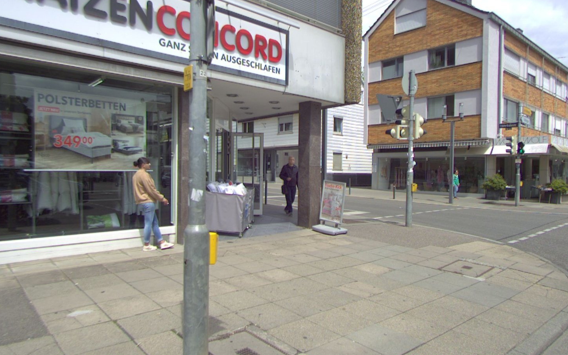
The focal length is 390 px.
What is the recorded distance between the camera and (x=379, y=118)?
85.4ft

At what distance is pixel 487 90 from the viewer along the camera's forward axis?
21102mm

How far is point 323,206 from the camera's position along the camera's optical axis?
899 cm

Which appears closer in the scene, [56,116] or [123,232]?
[56,116]

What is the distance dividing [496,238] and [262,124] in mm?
26018

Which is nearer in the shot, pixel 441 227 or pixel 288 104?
pixel 288 104

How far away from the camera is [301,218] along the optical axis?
9.24 metres

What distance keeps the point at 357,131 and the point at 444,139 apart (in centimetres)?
1109

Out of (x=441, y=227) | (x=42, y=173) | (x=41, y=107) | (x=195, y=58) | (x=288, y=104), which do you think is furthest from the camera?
(x=441, y=227)

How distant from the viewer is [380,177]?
2744 centimetres

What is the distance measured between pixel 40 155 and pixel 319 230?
18.2 ft

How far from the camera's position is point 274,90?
26.6 feet

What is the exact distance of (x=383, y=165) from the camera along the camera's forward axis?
90.7 feet

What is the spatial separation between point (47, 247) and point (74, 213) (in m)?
1.25

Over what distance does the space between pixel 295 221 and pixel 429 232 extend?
3.10 m

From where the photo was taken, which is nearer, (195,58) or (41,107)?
(195,58)

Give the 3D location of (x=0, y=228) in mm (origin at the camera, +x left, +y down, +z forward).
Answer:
(4520, 777, 6030)

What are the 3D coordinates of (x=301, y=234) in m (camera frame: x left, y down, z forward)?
(-0.37, 1.15, 8.21)

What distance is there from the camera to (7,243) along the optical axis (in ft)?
17.3

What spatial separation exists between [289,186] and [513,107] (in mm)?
20483

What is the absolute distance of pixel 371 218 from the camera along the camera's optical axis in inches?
450

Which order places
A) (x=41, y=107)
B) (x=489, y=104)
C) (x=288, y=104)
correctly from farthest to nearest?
(x=489, y=104), (x=288, y=104), (x=41, y=107)

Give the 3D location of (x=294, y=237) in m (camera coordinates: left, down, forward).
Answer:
(-0.21, 1.17, 7.81)
